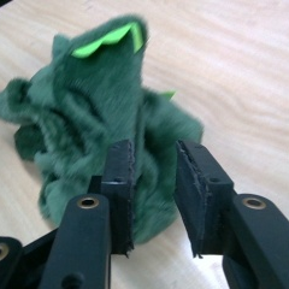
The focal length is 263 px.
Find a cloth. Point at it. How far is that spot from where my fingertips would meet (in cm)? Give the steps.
Where the fingertips would meet: at (152, 159), depth ≈ 11.2 cm
Cloth: at (87, 120), depth ≈ 15.5 cm
Ahead = object depth - fingertip depth = 15.5 - 11.2 = 4.3 cm
Right of the fingertips ≈ -3.5 cm
Down from the fingertips ≈ -2.0 cm
Total distance = √(ahead² + right² + down²) = √(4.3² + (-3.5)² + (-2.0)²) = 5.9 cm
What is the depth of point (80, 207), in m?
0.068
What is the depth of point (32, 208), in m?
0.204
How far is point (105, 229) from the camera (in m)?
0.060
